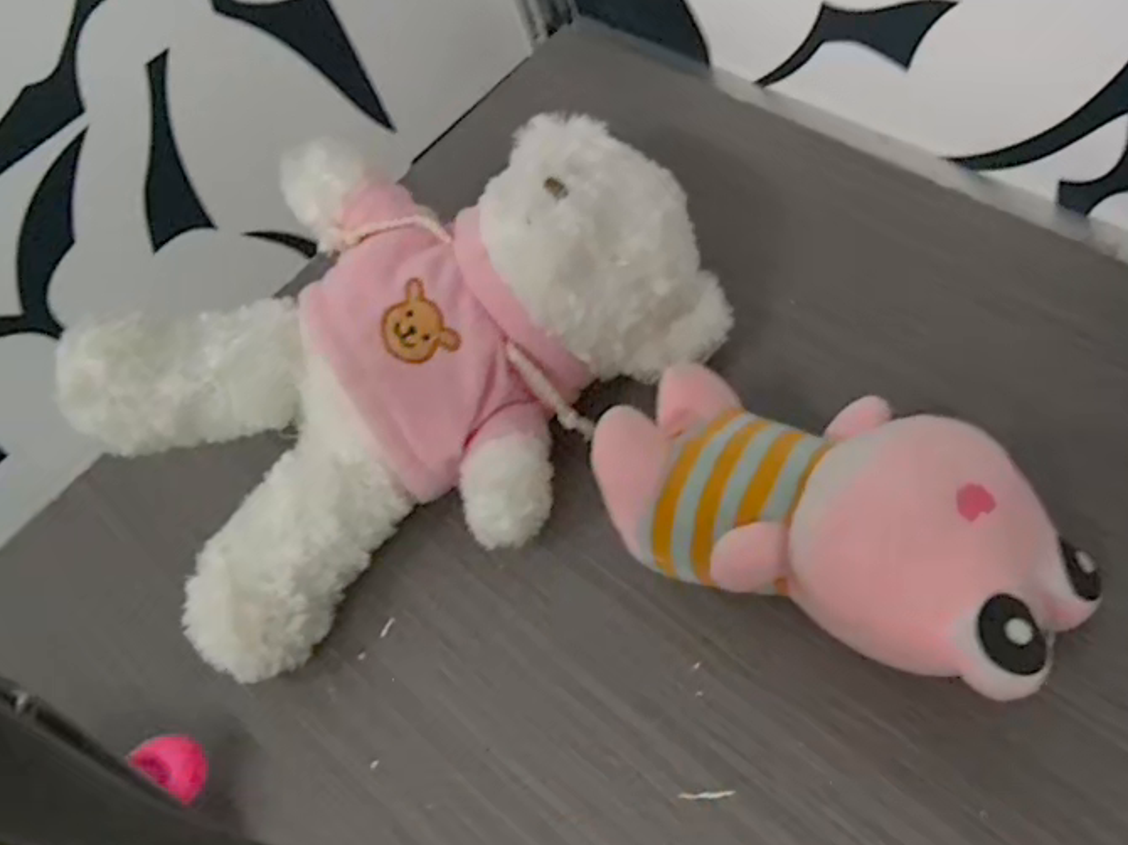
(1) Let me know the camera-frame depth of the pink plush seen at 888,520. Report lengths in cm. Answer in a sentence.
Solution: Measured from the camera, the pink plush seen at 888,520 is 42.5 centimetres away.
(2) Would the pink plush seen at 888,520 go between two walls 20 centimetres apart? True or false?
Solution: True
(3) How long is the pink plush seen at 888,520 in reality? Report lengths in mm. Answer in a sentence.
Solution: The estimate for the length of the pink plush seen at 888,520 is 214 millimetres.
